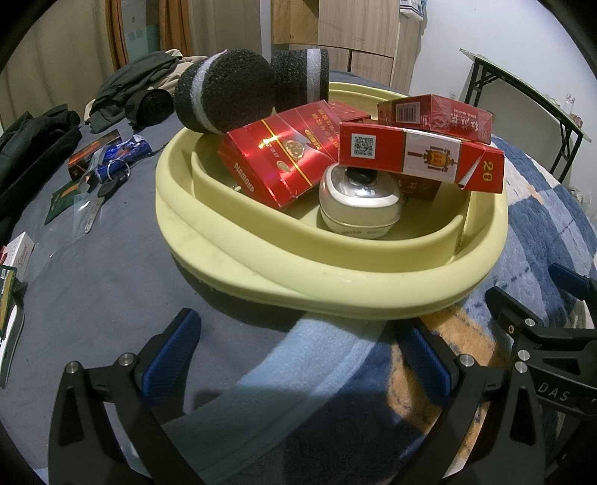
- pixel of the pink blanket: Pink blanket not found.
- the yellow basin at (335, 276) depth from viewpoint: 6.8 centimetres.
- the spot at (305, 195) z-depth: 14.5 centimetres.
